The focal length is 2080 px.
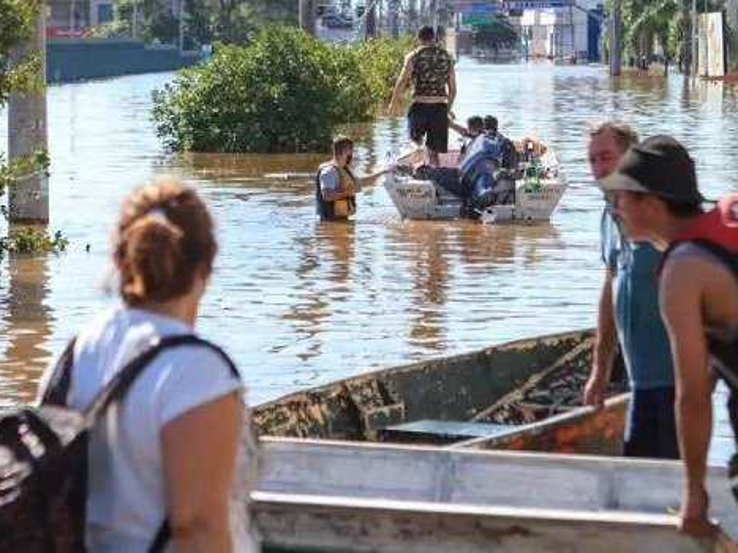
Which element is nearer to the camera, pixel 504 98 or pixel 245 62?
pixel 245 62

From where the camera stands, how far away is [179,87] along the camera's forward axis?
111ft

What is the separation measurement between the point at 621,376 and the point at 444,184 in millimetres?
11771

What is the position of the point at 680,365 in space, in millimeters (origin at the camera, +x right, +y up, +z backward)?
(724, -208, -4826)

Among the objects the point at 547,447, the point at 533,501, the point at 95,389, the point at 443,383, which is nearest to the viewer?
the point at 95,389

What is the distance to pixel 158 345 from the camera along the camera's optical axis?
3.70 m

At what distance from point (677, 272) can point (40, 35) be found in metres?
13.7

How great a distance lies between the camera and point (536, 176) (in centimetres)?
2064

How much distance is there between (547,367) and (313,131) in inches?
921

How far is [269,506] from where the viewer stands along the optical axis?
571 cm

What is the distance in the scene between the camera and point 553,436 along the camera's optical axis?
7886 mm

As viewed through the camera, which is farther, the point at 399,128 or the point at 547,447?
the point at 399,128

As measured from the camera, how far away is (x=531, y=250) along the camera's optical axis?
18.7 meters

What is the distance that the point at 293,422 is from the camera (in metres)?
8.64

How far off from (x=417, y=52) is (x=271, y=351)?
7.69 metres

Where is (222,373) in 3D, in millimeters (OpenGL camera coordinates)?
(-260, -172, -3676)

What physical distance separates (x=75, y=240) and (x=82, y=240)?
90 mm

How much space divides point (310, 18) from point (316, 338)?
32664 mm

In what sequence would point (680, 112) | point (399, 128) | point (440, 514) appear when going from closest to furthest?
point (440, 514) → point (399, 128) → point (680, 112)

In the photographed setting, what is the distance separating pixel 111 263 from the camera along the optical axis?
155 inches

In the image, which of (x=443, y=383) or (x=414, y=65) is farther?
(x=414, y=65)

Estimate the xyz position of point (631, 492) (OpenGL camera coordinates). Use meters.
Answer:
(0.83, -0.68, -6.57)

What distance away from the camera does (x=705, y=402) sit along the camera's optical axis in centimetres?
487
